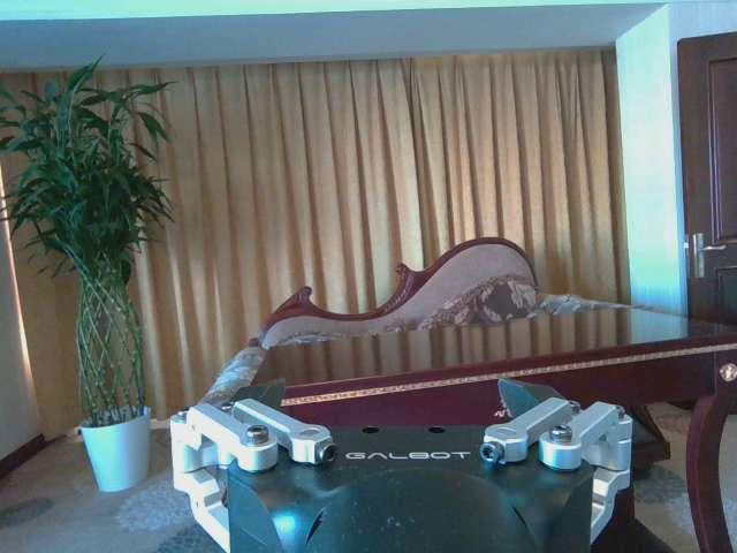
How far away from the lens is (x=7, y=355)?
8.805 feet

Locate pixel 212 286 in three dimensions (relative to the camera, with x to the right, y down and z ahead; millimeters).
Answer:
(-1059, 31, 3020)

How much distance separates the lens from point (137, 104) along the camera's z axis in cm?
287.2

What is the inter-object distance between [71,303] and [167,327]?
1.996ft

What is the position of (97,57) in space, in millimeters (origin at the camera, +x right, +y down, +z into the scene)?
(-1555, -1273, 2552)

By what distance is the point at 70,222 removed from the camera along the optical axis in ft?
7.014

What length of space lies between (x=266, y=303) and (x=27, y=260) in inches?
58.95

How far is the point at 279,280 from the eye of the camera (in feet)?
10.083

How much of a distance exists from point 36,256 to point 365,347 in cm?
262.2

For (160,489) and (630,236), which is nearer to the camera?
(160,489)

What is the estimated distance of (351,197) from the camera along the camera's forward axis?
309.2cm

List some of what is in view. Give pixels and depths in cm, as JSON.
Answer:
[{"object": "potted plant", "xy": [104, 288], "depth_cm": 225.5}, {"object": "tabletop", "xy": [553, 345], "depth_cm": 111.8}]

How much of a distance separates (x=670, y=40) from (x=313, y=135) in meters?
2.126

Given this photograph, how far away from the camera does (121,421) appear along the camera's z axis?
232.7cm

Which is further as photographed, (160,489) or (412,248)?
(412,248)

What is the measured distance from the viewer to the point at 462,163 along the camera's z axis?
3.223 meters

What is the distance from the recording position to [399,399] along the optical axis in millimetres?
1004

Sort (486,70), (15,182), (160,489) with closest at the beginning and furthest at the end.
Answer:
(160,489) → (15,182) → (486,70)
